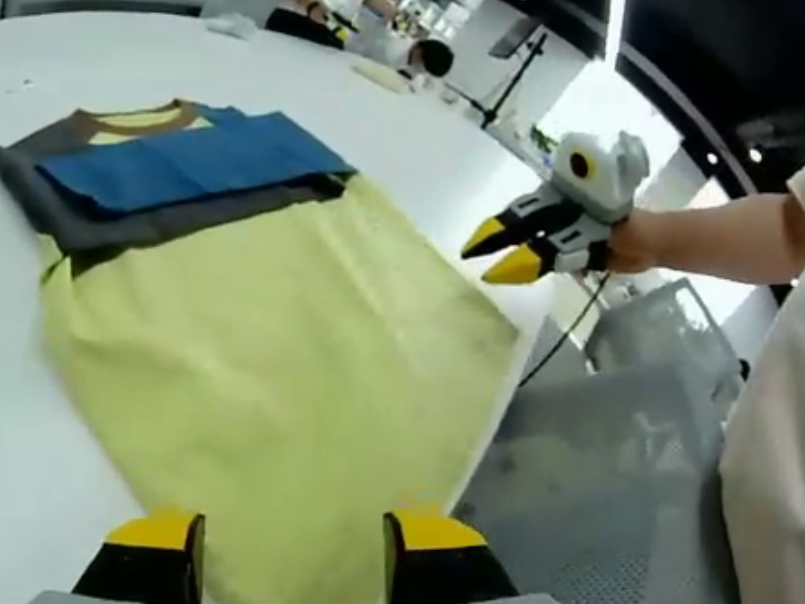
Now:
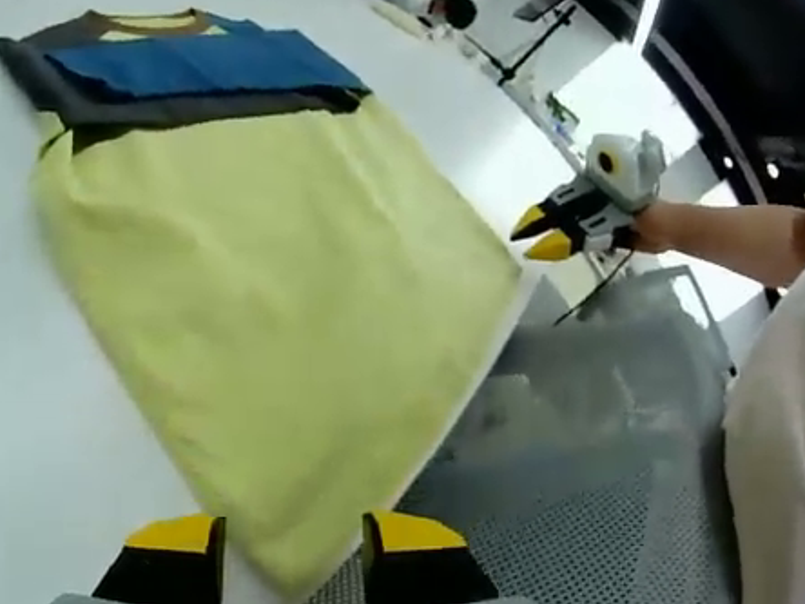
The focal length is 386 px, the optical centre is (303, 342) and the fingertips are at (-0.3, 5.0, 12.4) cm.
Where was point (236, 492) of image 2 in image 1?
[249, 593]
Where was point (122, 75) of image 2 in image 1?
[112, 188]
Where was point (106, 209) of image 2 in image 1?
[109, 344]
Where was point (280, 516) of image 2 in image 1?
out of view
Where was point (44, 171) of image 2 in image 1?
[46, 304]
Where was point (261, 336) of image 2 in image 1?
[265, 451]
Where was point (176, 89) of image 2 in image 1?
[166, 199]
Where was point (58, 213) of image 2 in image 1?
[65, 350]
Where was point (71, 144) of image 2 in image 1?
[70, 271]
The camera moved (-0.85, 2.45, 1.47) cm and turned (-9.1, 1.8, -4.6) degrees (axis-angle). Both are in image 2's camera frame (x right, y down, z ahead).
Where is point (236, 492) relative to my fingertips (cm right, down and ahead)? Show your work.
Same point in image 1: (249, 593)
Lens distortion: too large to triangulate
Estimated depth ≈ 13.6 cm
Right of the camera ≈ -2.5 cm
Down from the camera ≈ 5.7 cm
Offset = (right, down, depth) - fingertips = (-2.5, 5.7, 13.6) - (-0.3, 5.0, 12.4) = (-2.2, 0.7, 1.2) cm
Between the fingers? maybe
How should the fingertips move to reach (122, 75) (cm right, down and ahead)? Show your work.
Same point in image 1: (112, 188)
Lens distortion: too large to triangulate
Estimated depth ≈ 18.8 cm
Right of the camera ≈ -11.9 cm
Down from the camera ≈ -17.6 cm
Offset = (right, down, depth) - fingertips = (-11.9, -17.6, 18.8) - (-0.3, 5.0, 12.4) = (-11.6, -22.6, 6.4) cm
Between the fingers? no
